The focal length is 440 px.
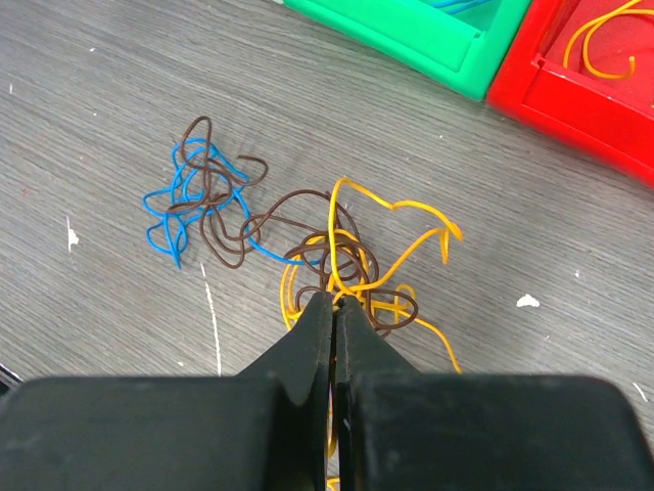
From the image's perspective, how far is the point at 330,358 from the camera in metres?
0.092

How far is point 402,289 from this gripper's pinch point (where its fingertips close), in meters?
0.095

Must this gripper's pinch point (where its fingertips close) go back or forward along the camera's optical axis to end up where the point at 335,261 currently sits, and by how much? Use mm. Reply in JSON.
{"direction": "forward", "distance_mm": 84}

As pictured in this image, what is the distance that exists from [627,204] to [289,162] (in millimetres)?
179

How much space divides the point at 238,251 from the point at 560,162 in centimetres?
18.1

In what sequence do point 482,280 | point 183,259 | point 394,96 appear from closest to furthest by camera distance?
point 482,280 < point 394,96 < point 183,259

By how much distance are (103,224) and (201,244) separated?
7.2cm

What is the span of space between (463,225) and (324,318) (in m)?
0.138

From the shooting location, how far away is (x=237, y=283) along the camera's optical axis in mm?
261

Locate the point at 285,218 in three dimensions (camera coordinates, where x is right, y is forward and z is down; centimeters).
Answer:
(-2.4, 25.6, -1.6)

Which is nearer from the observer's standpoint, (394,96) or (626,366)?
(626,366)

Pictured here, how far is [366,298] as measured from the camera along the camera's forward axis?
23.2 cm

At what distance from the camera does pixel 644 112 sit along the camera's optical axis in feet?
0.565

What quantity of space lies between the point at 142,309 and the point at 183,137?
10.9 centimetres

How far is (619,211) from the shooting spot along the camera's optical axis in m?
0.212

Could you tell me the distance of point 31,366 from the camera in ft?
0.962

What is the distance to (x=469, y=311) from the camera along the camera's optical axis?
0.741ft

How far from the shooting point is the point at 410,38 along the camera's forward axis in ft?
0.683

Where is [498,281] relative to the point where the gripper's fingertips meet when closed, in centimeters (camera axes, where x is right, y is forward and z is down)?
(8.6, 7.4, -0.1)

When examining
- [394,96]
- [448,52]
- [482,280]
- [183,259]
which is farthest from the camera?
[183,259]

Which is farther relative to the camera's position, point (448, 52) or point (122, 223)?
point (122, 223)

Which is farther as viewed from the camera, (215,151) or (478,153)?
(215,151)

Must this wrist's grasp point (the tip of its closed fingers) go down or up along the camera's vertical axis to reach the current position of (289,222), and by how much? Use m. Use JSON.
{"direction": "up", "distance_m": 0.033}

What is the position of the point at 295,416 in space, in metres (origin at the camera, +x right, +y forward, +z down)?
(-0.003, 0.044, 0.017)

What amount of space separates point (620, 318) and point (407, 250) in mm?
108

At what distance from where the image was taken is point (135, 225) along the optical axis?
282mm

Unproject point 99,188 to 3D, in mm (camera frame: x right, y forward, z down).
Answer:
(-148, 292, -37)
